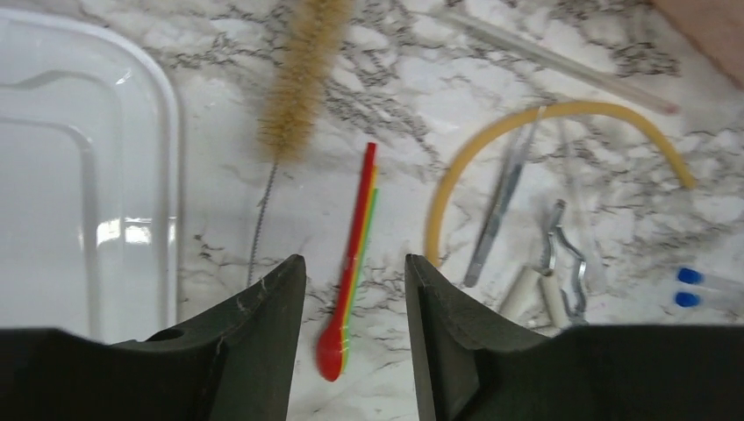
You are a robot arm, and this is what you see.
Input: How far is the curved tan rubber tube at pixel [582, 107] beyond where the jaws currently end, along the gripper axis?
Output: 132 millimeters
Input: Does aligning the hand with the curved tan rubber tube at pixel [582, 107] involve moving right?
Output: yep
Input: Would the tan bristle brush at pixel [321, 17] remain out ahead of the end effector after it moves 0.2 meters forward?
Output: nope
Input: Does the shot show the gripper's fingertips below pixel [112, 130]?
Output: yep
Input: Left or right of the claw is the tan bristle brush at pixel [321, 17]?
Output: left
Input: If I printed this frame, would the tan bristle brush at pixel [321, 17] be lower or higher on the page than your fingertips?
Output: higher
